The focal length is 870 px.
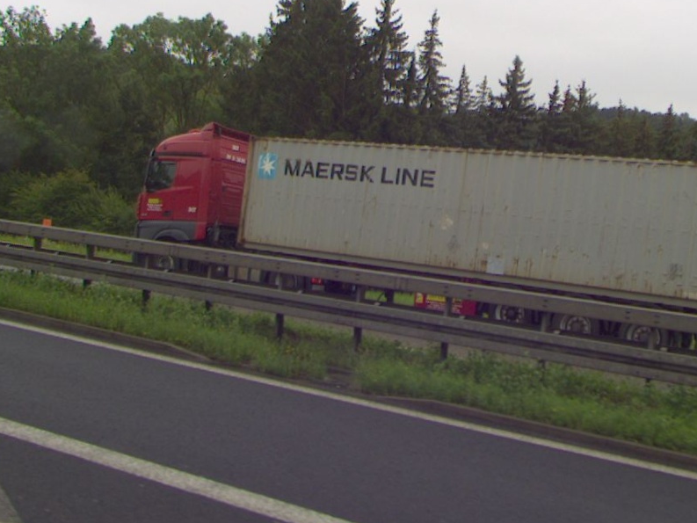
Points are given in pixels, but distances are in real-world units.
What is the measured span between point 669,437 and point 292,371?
4574 mm

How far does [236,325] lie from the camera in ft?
37.2

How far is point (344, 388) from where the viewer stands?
10.4 m

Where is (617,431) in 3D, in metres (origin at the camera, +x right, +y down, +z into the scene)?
(2.74, 1.66, 8.61)

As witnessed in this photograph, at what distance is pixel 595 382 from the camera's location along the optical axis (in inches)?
428

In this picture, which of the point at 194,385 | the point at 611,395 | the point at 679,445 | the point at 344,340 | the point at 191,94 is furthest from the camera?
the point at 191,94

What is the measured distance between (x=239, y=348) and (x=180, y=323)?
1.35m

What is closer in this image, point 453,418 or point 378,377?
point 453,418

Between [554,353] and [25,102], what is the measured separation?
64949 millimetres

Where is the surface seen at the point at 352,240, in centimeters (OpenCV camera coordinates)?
(11, -45, 1915)

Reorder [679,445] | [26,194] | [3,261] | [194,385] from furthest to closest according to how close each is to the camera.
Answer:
[26,194]
[3,261]
[194,385]
[679,445]

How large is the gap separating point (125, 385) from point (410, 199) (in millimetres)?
10719

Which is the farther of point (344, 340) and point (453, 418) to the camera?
point (344, 340)

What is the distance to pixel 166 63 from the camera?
79311 millimetres

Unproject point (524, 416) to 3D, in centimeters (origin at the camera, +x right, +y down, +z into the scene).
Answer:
(189, 159, 912)

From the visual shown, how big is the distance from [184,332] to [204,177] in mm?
10040

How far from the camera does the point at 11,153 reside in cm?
7271

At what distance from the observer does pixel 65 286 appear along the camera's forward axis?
52.3ft

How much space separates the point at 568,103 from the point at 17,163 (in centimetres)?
4337

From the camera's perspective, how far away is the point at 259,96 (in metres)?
64.9

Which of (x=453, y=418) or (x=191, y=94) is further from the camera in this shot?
(x=191, y=94)

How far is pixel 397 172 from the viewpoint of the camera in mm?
18598

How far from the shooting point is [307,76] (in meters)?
57.8
